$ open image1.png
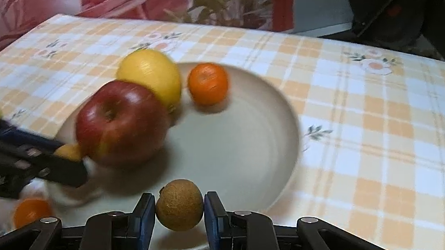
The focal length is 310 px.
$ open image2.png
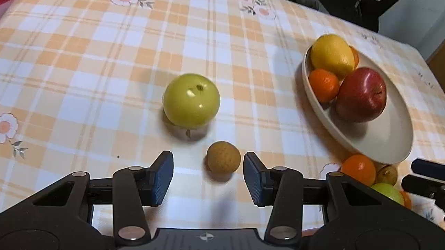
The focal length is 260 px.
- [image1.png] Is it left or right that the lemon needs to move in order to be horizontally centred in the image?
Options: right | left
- right
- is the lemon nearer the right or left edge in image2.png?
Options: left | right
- right
